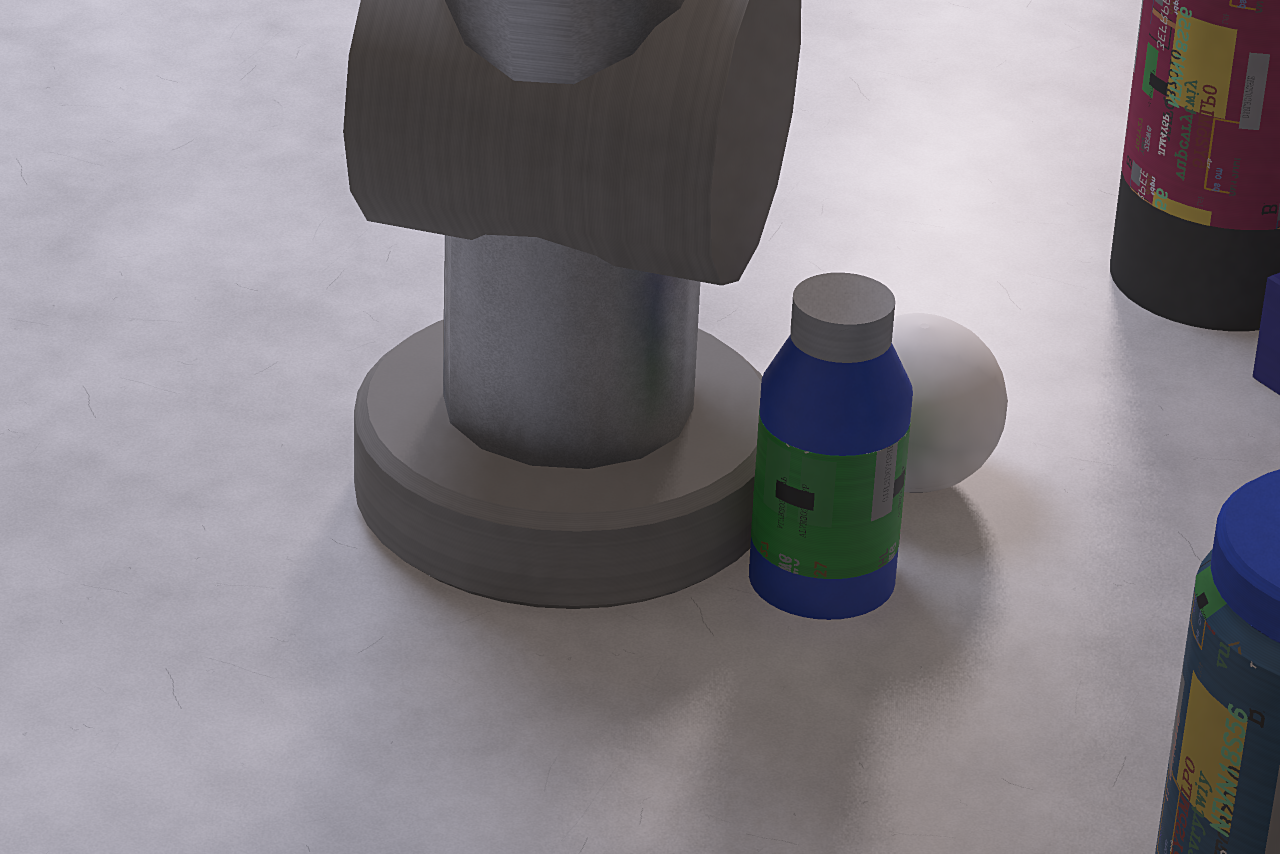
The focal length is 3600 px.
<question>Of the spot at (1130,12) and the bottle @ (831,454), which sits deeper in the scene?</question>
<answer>The spot at (1130,12).</answer>
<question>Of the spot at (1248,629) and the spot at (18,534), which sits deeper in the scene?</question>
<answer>The spot at (18,534).</answer>
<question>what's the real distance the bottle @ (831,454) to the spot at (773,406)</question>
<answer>22mm.</answer>
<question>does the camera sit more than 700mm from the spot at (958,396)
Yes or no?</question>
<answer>Yes.</answer>
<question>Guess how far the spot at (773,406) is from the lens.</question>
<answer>1058mm.</answer>
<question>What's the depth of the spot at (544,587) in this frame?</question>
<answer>1076mm.</answer>
